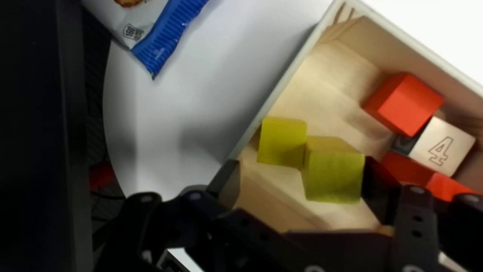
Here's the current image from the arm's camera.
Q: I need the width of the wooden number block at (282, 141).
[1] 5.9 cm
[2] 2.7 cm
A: [2]
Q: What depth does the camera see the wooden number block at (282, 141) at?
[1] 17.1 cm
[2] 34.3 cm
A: [1]
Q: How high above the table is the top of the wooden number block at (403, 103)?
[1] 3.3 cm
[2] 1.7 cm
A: [1]
